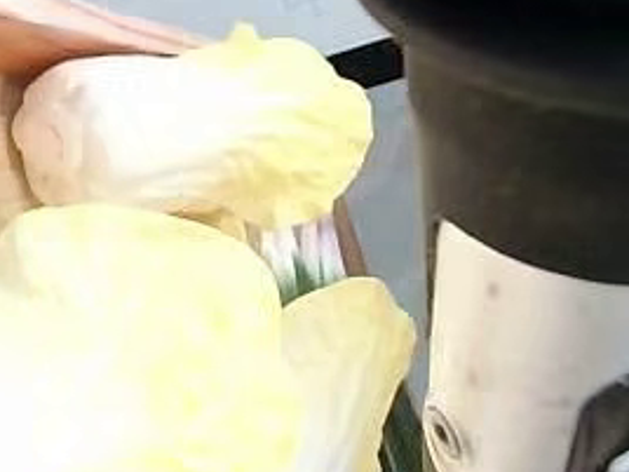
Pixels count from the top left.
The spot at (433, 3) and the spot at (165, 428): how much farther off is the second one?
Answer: 9.9 cm.
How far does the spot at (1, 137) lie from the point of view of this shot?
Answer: 25.5 cm.
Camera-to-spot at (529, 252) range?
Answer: 7.4 cm.
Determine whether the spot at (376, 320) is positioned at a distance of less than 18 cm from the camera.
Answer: No.
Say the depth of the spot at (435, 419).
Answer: 9.9 cm.
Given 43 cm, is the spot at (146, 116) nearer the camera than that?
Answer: Yes.
